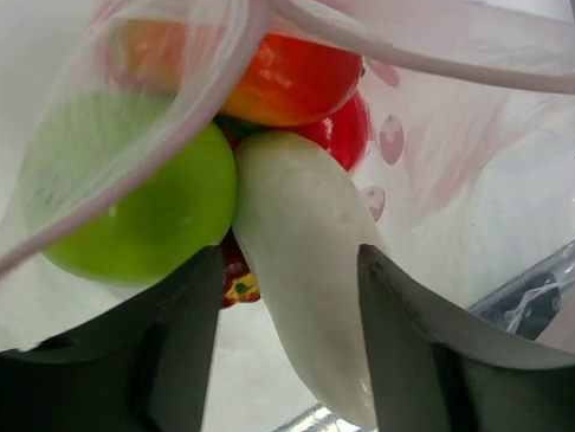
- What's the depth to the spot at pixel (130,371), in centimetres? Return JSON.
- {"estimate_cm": 7}
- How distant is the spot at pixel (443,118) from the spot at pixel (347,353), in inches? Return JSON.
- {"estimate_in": 14}
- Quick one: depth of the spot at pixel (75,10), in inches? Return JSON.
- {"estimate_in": 12}
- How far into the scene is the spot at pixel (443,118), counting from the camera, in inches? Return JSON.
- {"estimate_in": 18}
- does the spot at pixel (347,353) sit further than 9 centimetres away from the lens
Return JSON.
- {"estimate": true}
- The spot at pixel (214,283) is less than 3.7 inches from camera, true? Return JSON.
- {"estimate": false}
